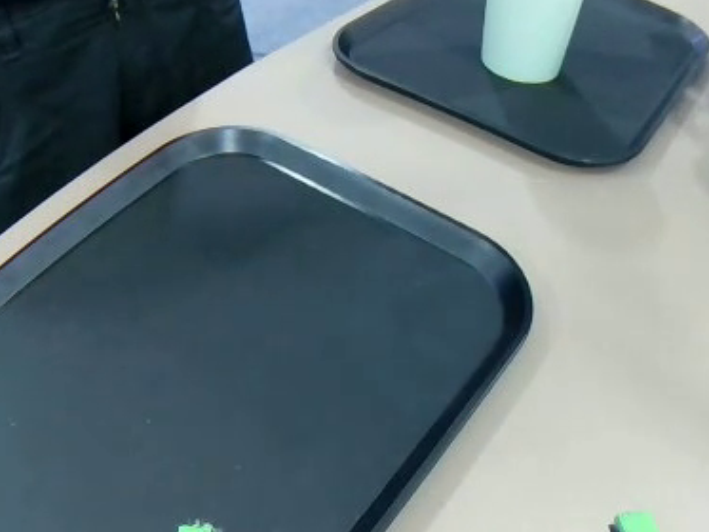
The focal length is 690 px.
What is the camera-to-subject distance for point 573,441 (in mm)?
321

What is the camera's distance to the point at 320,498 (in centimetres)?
29.5

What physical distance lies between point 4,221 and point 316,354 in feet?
1.203

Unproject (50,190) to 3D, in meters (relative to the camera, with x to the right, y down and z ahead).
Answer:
(-0.269, -0.071, 0.569)

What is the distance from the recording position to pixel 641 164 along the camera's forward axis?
18.85 inches

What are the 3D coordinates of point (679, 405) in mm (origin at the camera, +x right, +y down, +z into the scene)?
(175, 73, 336)

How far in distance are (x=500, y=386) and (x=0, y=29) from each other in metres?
0.448

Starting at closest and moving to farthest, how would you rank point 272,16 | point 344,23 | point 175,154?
point 175,154 < point 344,23 < point 272,16

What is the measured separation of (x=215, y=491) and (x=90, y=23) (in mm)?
409

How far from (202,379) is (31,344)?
103 mm

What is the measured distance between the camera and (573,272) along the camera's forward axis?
400mm

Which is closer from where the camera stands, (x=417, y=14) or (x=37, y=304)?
(x=37, y=304)

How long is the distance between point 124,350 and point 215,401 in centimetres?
6.1

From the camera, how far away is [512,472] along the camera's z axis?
31.0cm

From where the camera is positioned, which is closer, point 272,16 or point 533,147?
point 533,147

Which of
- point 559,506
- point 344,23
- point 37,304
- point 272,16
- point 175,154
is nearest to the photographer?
point 559,506

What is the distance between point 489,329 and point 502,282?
33 mm

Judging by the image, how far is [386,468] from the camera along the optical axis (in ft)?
1.005

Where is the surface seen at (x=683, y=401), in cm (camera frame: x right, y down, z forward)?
(17.7, 7.1, 33.7)

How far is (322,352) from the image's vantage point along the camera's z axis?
0.350 m

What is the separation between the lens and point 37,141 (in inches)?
21.10

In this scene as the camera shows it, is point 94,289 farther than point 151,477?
Yes

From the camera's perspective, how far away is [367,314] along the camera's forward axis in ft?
1.207
